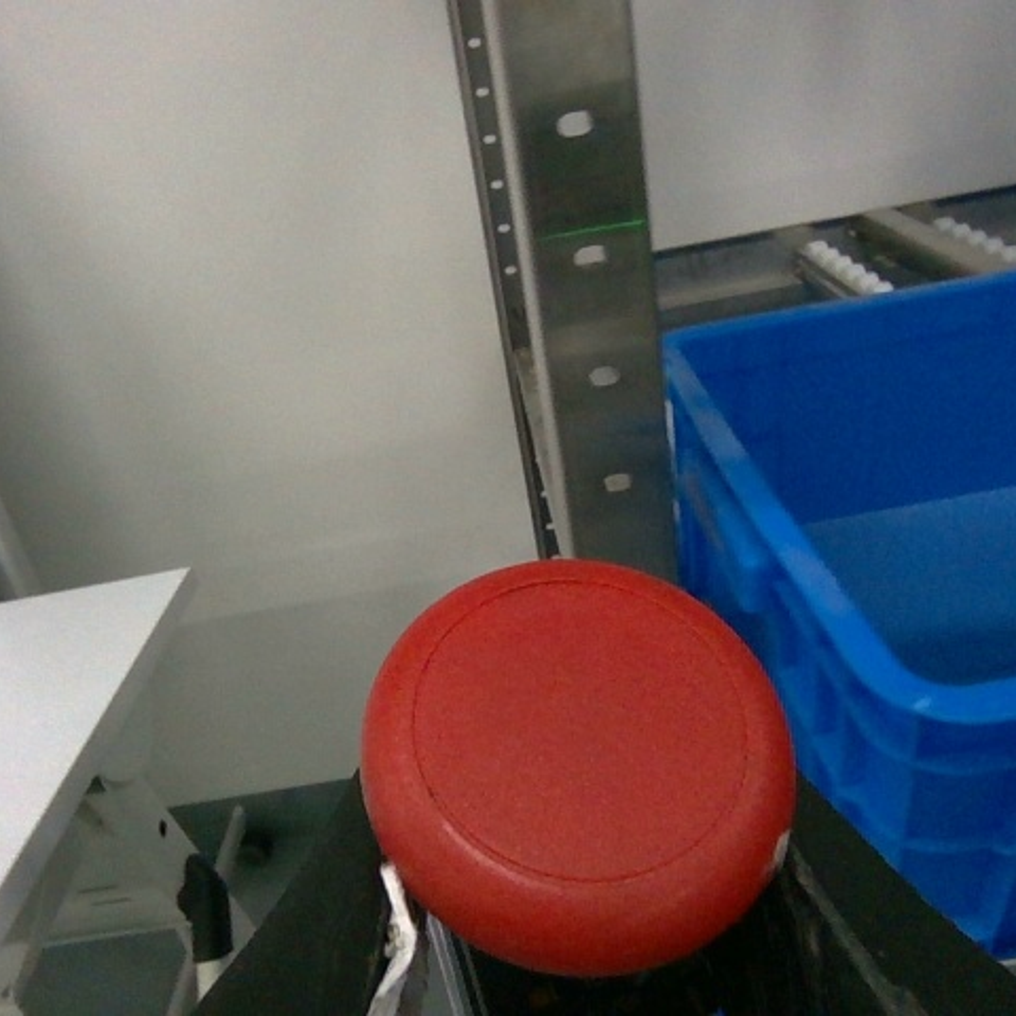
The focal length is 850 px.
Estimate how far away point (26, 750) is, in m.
0.667
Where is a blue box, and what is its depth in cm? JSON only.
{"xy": [909, 466], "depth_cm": 58.8}
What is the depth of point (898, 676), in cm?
27.8
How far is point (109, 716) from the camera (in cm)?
70.2
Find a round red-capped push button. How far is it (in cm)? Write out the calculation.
Location: (578, 752)
Opposite edges: (363, 768), (792, 768)
Apparent size = 792 - 363 = 429 px
Physical size ≈ 3.4 cm
Depth = focal length × physical size / apparent size = 850 × 3.4 / 429 = 6.7 cm
